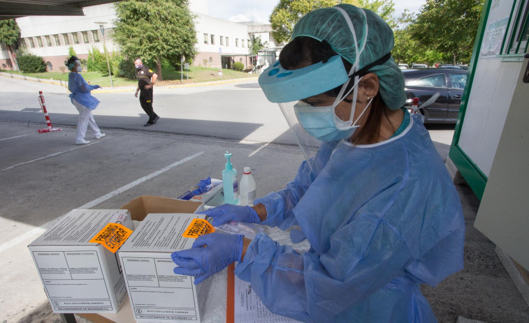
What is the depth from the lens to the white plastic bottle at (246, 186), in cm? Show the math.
Edges: (247, 166), (247, 205)
Physical span across the line of sight ≈ 25.3 cm
Span in pixels = 205 − 166 = 39 px
Focal length ≈ 270 px
Distance = focal length × physical span ÷ span in pixels = 270 × 25.3 ÷ 39 = 175.2 cm
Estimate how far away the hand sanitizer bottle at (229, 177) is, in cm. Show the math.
Edges: (227, 152), (231, 203)
Physical span across the line of sight ≈ 34.3 cm
Span in pixels = √((231 − 227)² + (203 − 152)²) = 51 px
Distance = focal length × physical span ÷ span in pixels = 270 × 34.3 ÷ 51 = 181.6 cm
